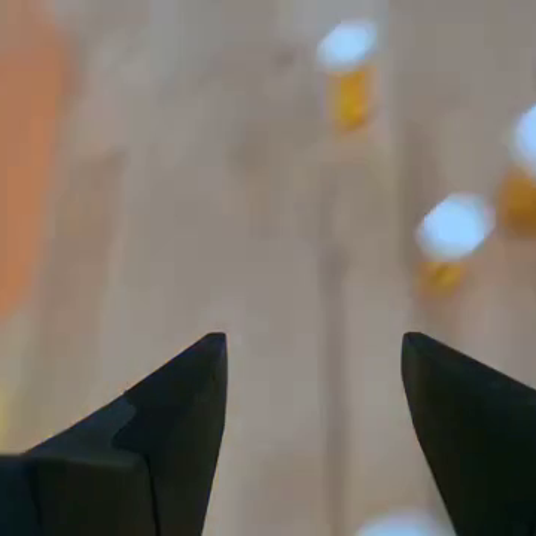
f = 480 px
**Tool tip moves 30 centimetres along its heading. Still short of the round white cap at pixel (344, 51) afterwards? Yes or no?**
no

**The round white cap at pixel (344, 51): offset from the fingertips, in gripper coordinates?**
right by 2.7 centimetres; up by 7.9 centimetres; forward by 18.7 centimetres

